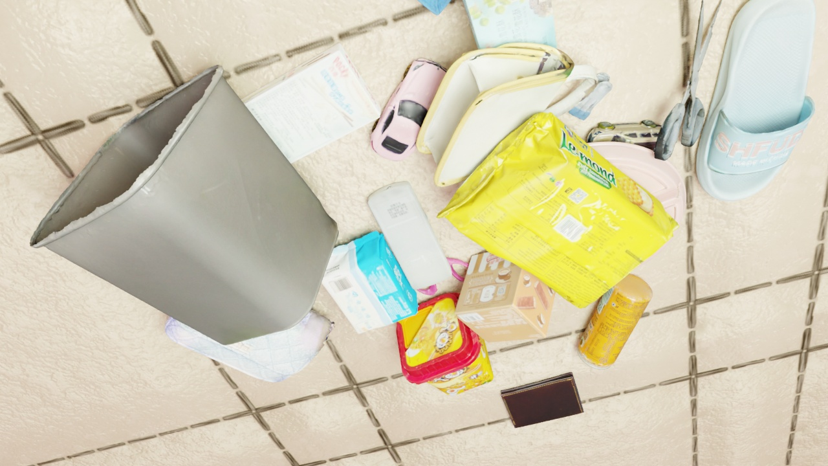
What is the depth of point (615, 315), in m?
0.823
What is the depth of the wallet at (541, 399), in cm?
98.8
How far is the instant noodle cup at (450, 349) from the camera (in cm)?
83.9
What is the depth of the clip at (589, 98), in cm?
66.2
